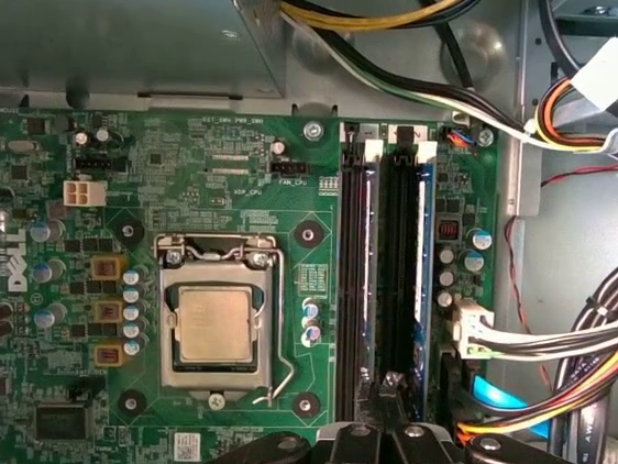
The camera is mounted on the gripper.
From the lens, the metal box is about 0.109m away.
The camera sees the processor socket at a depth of 0.181m.
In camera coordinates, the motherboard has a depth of 0.179m.
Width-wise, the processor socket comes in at 0.030m.
